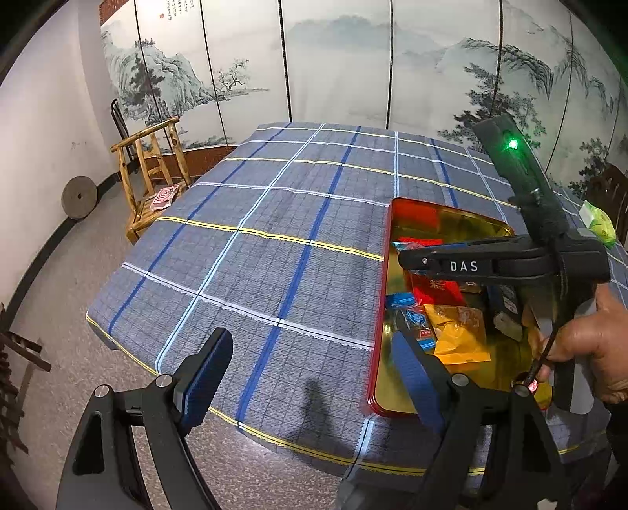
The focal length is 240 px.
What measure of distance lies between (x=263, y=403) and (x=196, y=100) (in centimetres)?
164.0

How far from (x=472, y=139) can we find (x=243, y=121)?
1254mm

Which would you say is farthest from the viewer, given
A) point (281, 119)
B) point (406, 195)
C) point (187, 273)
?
point (281, 119)

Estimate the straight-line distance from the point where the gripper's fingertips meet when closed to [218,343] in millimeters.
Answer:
53

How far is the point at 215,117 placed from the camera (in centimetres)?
121.2

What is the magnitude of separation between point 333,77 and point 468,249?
3.784 ft

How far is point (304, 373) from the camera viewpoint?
19.6 centimetres

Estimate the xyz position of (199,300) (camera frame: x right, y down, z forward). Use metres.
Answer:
(-0.127, 0.038, 0.249)

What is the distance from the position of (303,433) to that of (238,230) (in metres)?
0.26

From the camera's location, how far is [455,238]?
288 millimetres

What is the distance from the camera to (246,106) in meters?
1.11

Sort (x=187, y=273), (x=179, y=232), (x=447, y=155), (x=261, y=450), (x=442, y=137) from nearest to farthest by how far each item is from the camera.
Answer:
(x=187, y=273)
(x=179, y=232)
(x=447, y=155)
(x=261, y=450)
(x=442, y=137)

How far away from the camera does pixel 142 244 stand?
321mm

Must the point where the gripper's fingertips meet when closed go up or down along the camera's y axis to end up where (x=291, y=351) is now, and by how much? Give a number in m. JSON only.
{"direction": "down", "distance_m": 0.042}

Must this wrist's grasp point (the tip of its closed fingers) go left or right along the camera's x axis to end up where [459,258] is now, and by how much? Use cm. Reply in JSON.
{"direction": "right", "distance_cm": 8.6}

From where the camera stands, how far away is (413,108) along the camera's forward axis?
0.88 meters

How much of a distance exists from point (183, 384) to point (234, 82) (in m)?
1.47

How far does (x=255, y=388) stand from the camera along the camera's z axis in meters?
0.19

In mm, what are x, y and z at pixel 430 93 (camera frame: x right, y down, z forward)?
(532, -784, 785)

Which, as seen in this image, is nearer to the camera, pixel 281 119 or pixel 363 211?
pixel 363 211

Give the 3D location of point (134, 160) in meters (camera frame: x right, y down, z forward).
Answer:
(-2.171, -1.292, 2.133)

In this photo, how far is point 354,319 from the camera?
0.23m

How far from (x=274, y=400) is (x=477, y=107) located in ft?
4.20

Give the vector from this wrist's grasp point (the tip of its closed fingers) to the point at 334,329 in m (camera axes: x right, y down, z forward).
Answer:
(0.021, 0.025, 0.092)

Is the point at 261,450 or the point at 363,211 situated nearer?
the point at 363,211

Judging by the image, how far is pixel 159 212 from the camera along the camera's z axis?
3.006 feet

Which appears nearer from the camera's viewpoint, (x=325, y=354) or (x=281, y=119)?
(x=325, y=354)
